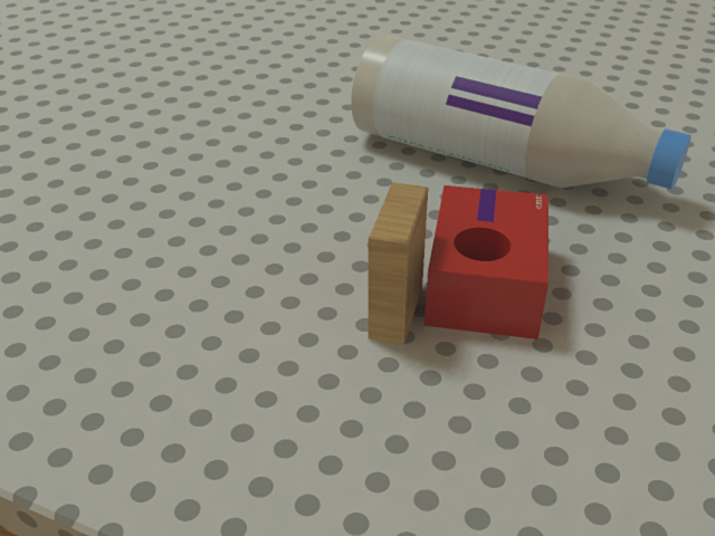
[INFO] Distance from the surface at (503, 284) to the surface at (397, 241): 0.055 meters
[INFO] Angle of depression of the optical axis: 38 deg
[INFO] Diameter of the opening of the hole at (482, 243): 0.026 meters
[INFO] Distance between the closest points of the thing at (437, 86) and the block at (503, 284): 0.040 meters
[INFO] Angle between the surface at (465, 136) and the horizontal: 87 deg
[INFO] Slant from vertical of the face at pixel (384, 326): 0 deg
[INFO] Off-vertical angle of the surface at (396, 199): 90 deg
